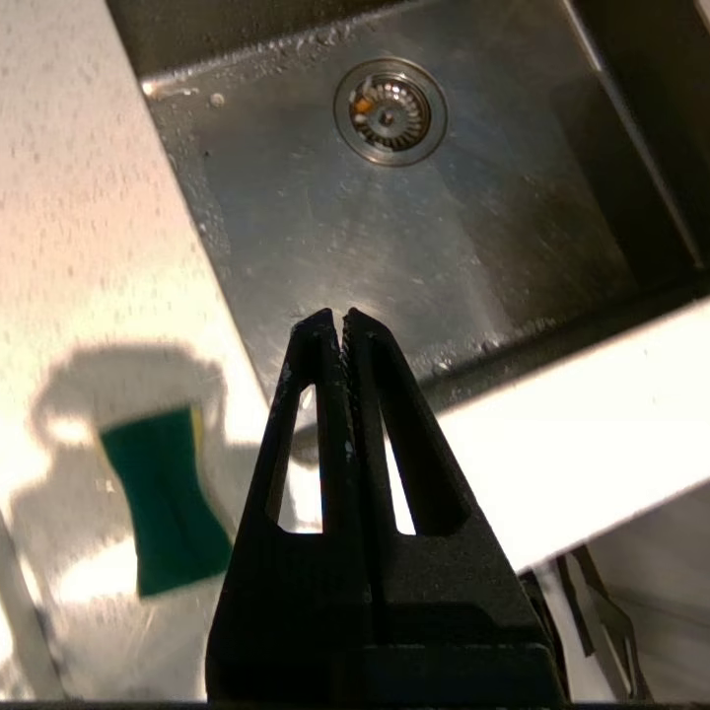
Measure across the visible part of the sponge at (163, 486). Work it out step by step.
Actual size ≈ 8.9 cm
Endpoints: (146, 417), (188, 583)
Apparent size = √((188 − 146)² + (583 − 417)²) = 171 px
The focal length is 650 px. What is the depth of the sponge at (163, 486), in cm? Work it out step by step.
Distance = focal length × actual size ÷ apparent size = 650 × 8.9 ÷ 171 = 33.8 cm
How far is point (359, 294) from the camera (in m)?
0.625
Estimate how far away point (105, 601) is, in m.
0.335
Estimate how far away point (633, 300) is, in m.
0.630
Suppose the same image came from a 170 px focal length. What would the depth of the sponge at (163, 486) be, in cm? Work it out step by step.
Distance = focal length × actual size ÷ apparent size = 170 × 8.9 ÷ 171 = 8.8 cm
